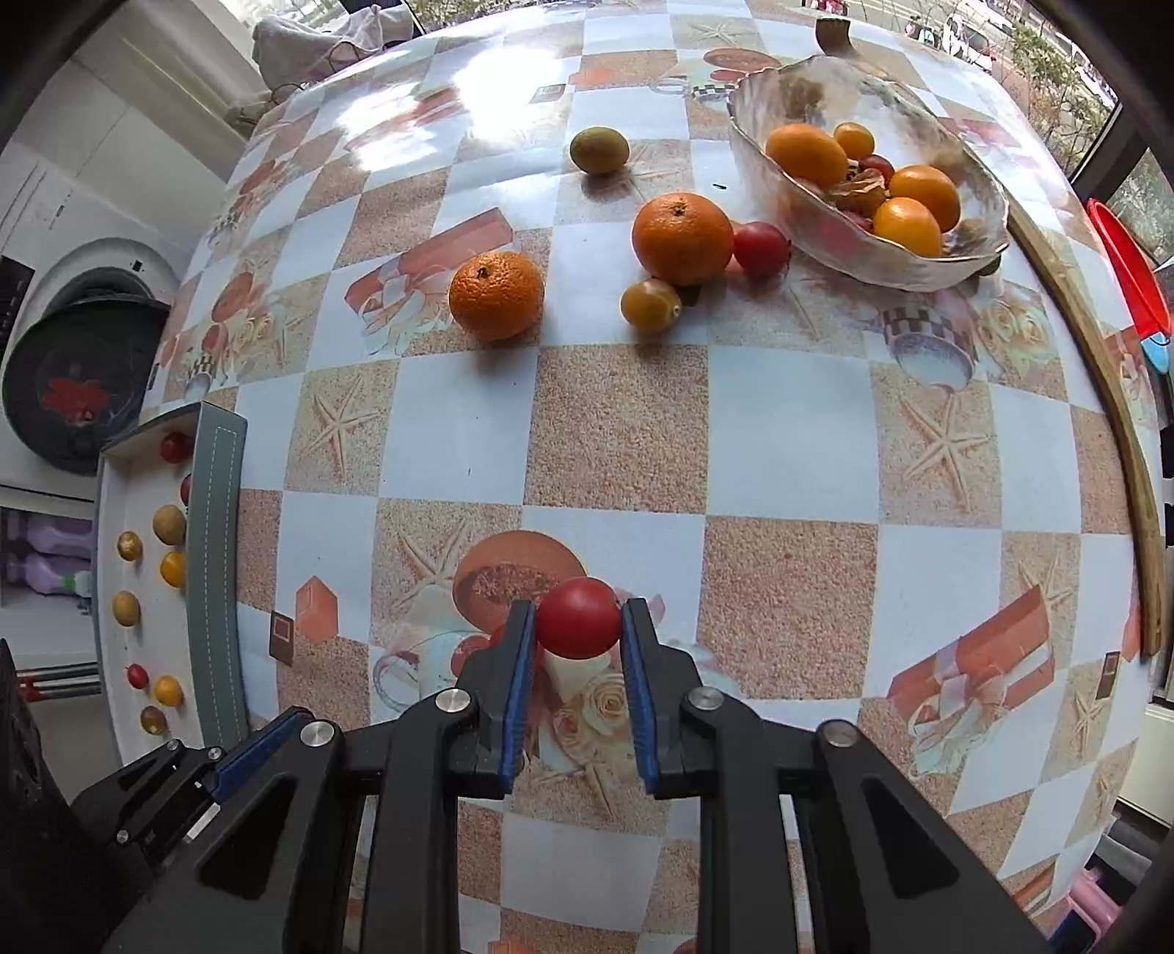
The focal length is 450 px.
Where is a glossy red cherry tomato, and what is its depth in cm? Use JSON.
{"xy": [578, 617], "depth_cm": 11.3}
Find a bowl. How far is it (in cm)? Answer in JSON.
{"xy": [866, 243], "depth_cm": 10.6}
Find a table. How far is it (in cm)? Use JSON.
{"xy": [617, 441], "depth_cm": 16.1}
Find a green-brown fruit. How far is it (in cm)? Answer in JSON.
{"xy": [600, 149], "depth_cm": 16.0}
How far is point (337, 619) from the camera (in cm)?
17.9
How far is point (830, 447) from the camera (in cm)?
14.3
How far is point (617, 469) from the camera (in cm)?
16.0
